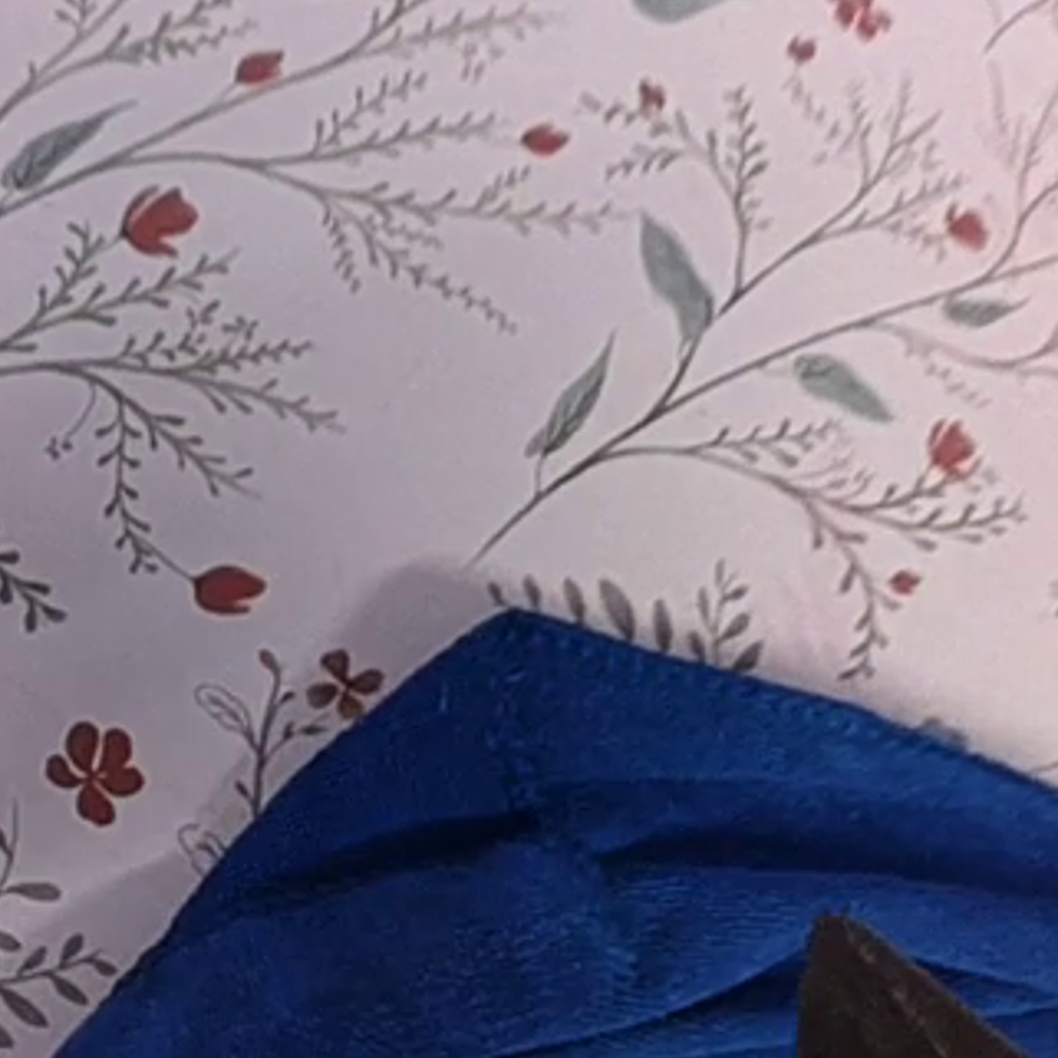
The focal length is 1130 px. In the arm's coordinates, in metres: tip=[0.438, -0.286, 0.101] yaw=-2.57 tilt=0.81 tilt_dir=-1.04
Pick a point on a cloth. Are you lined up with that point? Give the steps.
Cloth: pixel (482, 983)
Spot straight below the gripper: (349, 931)
Error right in the picture ≈ 0.020 m
Error up in the picture ≈ -0.008 m
Picture right, in the arm's axes = (cos(yaw), sin(yaw)) = (cos(-2.57), sin(-2.57)) = (-0.841, -0.541)
Picture up, in the arm's axes = (-sin(yaw), cos(yaw)) = (0.541, -0.841)
Move = error right × picture right + error up × picture up = 0.020 × (-0.841, -0.541) + (-0.008) × (0.541, -0.841) = (-0.021, -0.004) m
Target = tip + move = (0.438, -0.286) + (-0.021, -0.004) = (0.417, -0.290) m
Distance to move = √((-0.021)² + (-0.004)²) = 0.021 m
Lined up (within 0.02 m)? 0.021 ≥ 0.02, so no
